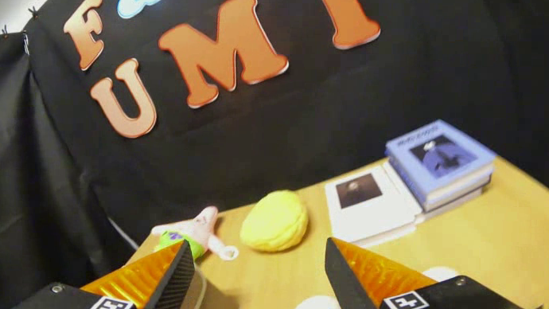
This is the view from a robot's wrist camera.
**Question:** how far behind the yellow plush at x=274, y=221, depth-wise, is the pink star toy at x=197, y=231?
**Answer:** Roughly 10.4 cm.

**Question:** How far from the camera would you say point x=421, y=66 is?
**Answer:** Roughly 67.5 cm.

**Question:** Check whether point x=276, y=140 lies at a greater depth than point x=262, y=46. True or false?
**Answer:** True.

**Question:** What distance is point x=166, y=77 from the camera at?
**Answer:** Roughly 78.3 cm.

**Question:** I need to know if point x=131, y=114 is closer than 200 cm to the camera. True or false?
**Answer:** True.

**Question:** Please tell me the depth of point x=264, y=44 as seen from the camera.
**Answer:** Roughly 70.8 cm.

